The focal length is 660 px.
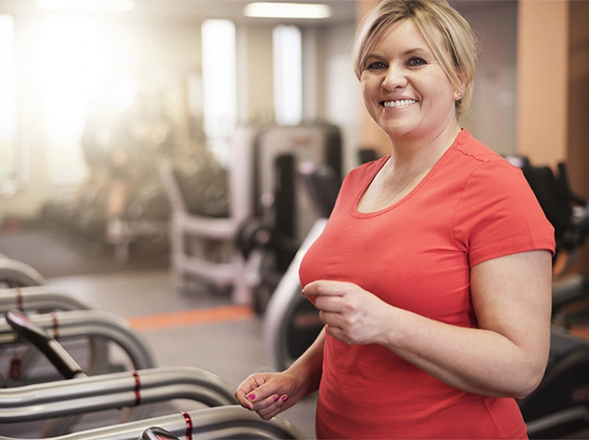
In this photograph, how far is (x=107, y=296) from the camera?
5602mm

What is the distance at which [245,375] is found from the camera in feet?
11.5

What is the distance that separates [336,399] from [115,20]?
27.0ft

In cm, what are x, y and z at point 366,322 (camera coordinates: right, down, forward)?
(9, 13, 83)

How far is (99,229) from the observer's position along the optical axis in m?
7.76

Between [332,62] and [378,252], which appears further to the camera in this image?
[332,62]

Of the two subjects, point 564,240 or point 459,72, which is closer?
point 459,72

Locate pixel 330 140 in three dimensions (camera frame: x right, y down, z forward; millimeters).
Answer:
(291, -632, 5250)

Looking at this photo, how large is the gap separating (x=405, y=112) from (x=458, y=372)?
0.39 meters

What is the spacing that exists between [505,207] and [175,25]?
8390mm

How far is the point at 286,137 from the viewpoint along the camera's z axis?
4961 mm

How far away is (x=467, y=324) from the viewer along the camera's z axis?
0.98m

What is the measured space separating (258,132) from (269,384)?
12.9 feet

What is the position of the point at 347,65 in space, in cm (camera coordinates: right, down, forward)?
(70, -204, 868)

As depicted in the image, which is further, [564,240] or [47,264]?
[47,264]

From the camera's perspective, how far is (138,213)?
26.9 ft

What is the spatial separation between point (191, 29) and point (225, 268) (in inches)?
185

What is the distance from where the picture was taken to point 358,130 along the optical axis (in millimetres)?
6637

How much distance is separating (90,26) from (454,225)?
329 inches

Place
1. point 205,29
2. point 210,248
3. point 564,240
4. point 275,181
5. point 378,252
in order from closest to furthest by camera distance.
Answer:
point 378,252
point 564,240
point 275,181
point 210,248
point 205,29

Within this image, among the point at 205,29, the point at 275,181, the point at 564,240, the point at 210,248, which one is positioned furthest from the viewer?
the point at 205,29

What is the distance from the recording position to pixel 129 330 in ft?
7.92

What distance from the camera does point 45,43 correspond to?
827 cm
